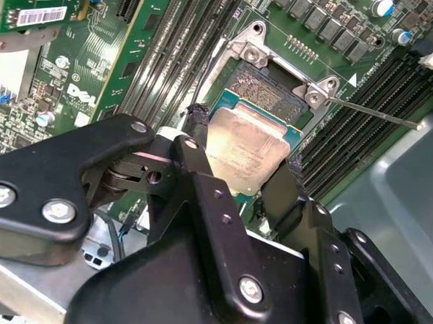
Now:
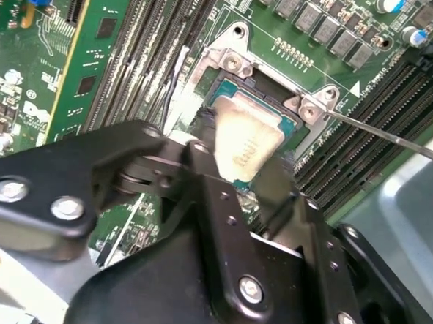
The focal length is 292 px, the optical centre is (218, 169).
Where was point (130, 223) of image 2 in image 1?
hidden
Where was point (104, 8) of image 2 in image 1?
[152, 6]
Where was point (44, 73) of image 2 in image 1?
[89, 59]
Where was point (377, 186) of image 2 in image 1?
[370, 165]
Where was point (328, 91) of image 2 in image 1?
[330, 81]
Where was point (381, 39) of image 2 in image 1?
[375, 39]
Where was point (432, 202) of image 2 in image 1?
[414, 175]
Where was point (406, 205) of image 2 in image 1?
[395, 182]
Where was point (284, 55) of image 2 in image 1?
[294, 49]
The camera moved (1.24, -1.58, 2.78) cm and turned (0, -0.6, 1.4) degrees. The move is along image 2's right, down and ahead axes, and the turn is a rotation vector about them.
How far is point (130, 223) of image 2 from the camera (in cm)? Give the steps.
In image 1: hidden, so can't triangulate
Depth ≈ 20.9 cm
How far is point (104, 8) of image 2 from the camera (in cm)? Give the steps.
In image 1: (152, 6)
Lens distortion: small
Corrected for the turn = (152, 6) rotated by (0, 0.6, -1.4) degrees = (151, 8)
Shift in x = 151 - 104 = 47 px
Pixels from centre = 151 - 218 = -67 px
Depth = (focal length × move right - pixels from centre × move ahead) / shift = (292 × 1.24 - (-67) × 2.78) / 47 = (362.08 - (-186.26)) / 47 = 548.34 / 47 = 11.7 cm
